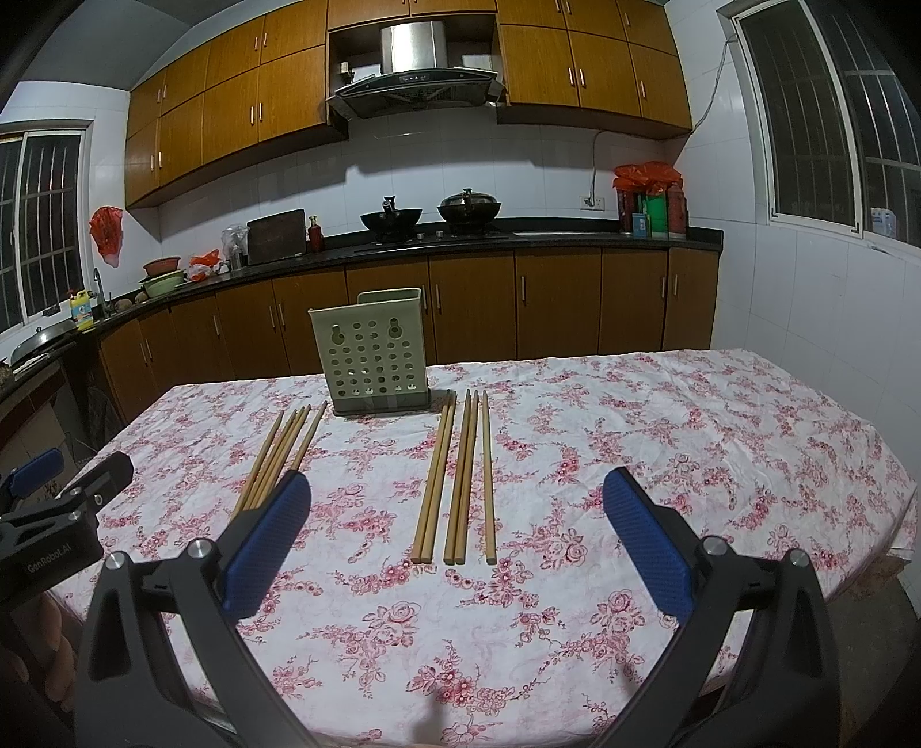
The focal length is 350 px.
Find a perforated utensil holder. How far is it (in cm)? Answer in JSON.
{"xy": [372, 341], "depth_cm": 40.0}
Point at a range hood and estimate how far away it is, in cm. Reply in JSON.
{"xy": [417, 79], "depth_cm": 121.5}
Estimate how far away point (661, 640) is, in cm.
14.6
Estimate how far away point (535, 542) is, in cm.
24.1
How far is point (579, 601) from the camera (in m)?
0.189
